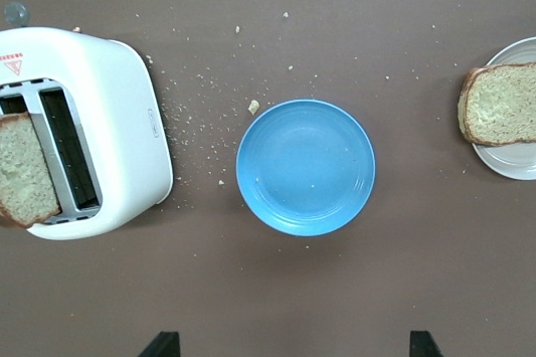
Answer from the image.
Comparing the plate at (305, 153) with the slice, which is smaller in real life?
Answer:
the slice
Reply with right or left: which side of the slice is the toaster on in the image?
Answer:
left
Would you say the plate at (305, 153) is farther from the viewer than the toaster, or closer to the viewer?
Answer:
farther
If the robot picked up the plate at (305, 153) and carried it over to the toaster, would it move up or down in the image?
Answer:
up
